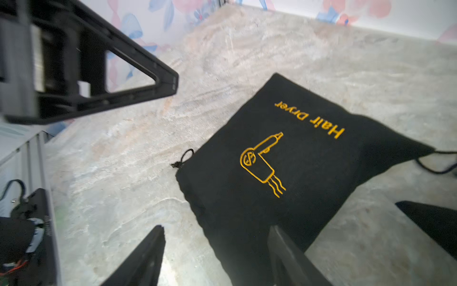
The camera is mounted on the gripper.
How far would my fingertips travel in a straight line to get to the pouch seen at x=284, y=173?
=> approximately 16.8 cm
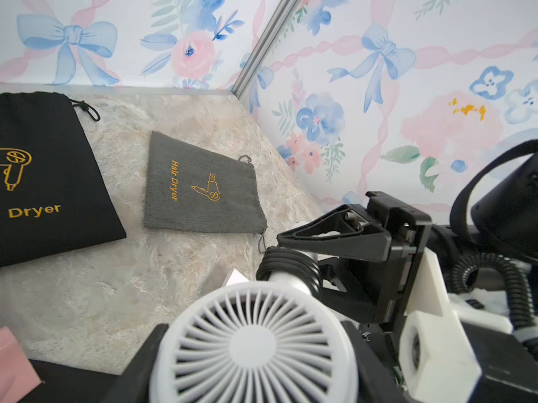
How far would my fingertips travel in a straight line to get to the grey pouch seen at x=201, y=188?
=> approximately 40.1 cm
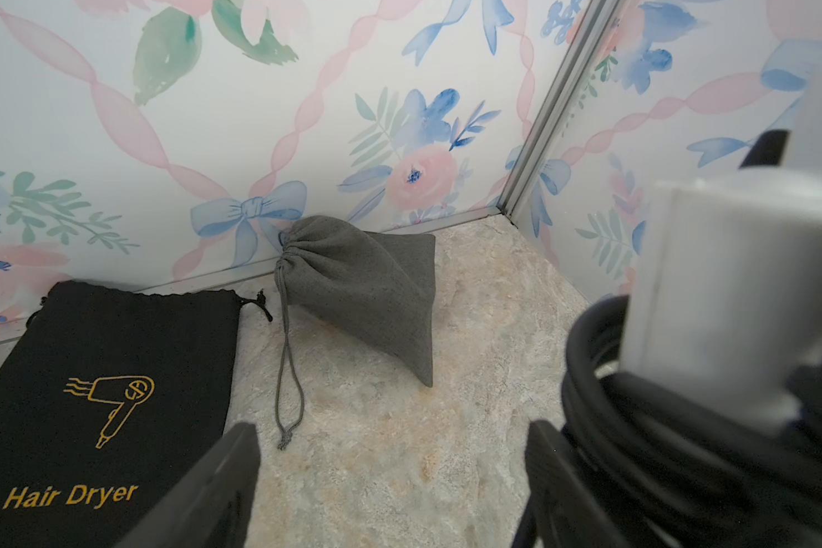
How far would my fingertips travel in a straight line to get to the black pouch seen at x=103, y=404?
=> approximately 38.4 cm
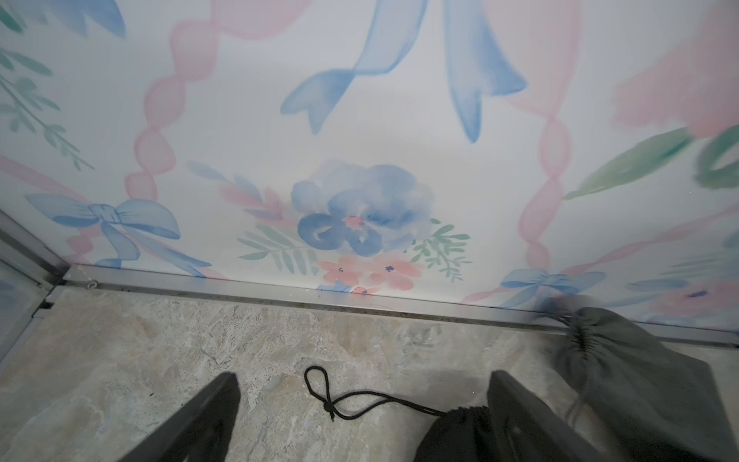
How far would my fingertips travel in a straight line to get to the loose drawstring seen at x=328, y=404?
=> approximately 24.5 cm
